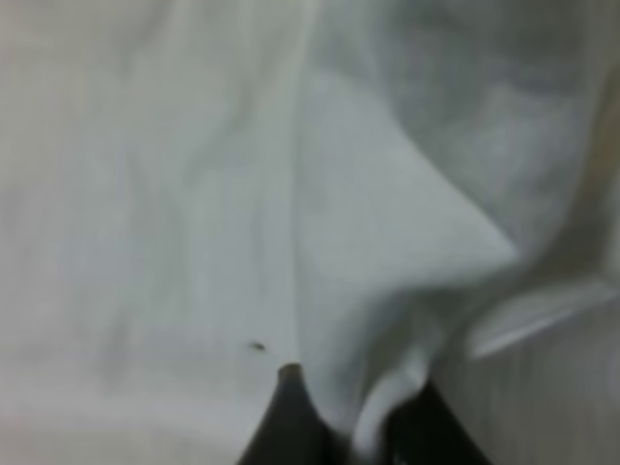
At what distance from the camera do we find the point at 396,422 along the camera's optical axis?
100 mm

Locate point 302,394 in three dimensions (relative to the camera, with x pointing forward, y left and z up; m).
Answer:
(0.106, 0.001, -0.021)

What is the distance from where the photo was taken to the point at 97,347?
21.0cm

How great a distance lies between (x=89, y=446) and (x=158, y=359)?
0.030m

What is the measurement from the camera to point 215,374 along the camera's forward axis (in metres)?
0.204

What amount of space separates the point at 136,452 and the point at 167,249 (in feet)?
0.171

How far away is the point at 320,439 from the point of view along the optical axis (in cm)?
9.9

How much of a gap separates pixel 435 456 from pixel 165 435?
12.9cm

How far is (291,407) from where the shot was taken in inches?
4.06

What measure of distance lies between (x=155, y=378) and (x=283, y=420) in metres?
0.114

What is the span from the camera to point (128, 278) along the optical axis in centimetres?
20.7

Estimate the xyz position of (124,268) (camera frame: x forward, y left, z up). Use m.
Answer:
(0.207, 0.047, -0.009)

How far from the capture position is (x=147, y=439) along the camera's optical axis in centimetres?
20.8

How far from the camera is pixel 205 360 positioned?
205mm

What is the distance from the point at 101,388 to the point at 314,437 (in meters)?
0.125

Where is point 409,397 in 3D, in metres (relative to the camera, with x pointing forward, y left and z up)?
(0.105, -0.013, -0.021)

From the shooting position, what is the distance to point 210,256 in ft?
0.666
